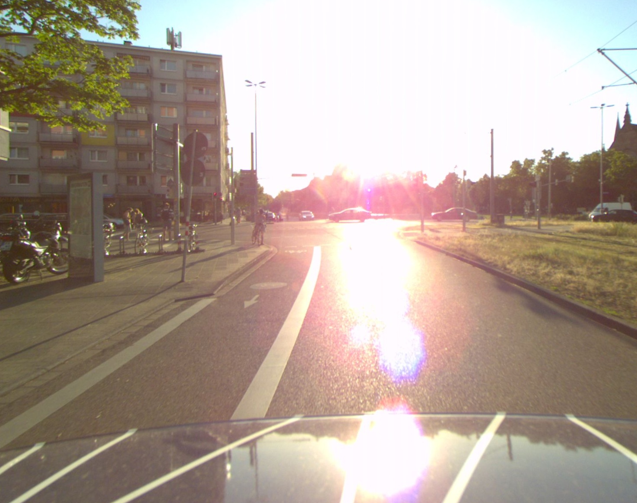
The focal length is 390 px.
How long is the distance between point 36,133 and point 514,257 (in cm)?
5309

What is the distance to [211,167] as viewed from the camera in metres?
49.6

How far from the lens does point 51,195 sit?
1886 inches

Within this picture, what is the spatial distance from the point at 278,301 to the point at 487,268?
16.7 feet

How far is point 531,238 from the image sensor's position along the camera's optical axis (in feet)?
54.7

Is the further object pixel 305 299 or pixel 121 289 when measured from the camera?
pixel 121 289

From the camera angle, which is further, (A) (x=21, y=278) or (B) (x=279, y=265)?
(B) (x=279, y=265)

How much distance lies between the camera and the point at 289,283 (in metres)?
9.14

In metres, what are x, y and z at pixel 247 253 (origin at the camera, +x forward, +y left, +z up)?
(14.99, 2.46, -0.01)

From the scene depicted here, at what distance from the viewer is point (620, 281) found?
711 cm

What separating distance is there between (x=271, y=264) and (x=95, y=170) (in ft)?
145

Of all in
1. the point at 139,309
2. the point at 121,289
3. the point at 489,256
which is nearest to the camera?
the point at 139,309

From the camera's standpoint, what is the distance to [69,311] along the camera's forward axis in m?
7.30

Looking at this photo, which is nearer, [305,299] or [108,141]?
[305,299]

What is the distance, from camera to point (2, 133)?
66.5 ft

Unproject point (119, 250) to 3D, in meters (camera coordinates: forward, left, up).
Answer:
(14.39, 6.56, 0.11)

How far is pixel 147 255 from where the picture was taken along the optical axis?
14821 millimetres

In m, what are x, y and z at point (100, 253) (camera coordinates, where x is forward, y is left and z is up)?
(9.04, 4.50, 0.01)

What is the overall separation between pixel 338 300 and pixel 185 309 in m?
2.67

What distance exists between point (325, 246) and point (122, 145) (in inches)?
1577

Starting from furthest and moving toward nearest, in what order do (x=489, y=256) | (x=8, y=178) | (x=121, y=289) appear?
1. (x=8, y=178)
2. (x=489, y=256)
3. (x=121, y=289)

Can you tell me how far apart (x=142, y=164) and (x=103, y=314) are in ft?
150

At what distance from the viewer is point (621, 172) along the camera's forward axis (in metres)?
64.5
